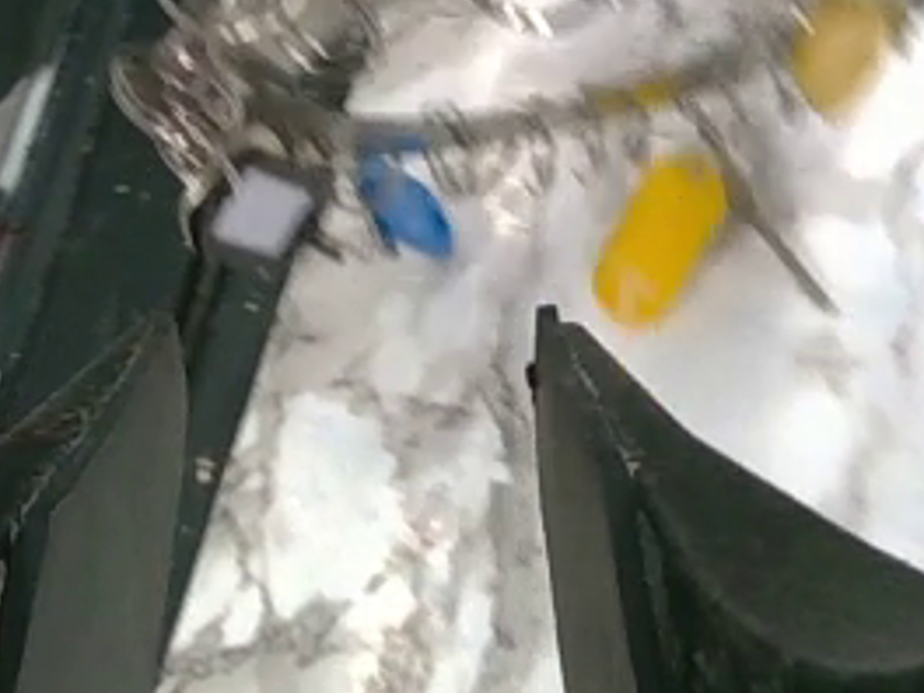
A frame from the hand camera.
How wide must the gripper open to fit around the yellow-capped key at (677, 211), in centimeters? 2.2 cm.
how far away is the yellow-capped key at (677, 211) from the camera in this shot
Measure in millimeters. 345 mm.
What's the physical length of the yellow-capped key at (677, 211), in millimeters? 48 mm.
